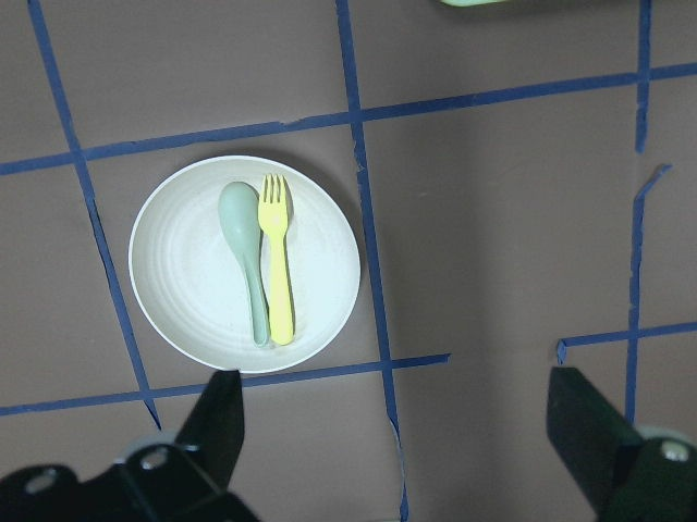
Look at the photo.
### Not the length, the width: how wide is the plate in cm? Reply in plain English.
That'd be about 20.0 centimetres.

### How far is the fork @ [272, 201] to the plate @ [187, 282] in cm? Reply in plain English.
Estimated: 11.5 centimetres.

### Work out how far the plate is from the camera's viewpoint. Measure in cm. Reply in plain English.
The plate sits about 46.8 centimetres away.

